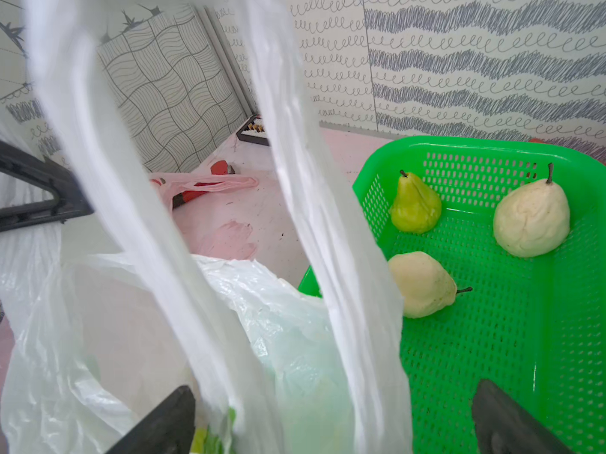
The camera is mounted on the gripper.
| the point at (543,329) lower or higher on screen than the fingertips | higher |
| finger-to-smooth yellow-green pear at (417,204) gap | 31.2 centimetres |
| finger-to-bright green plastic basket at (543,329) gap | 30.5 centimetres |
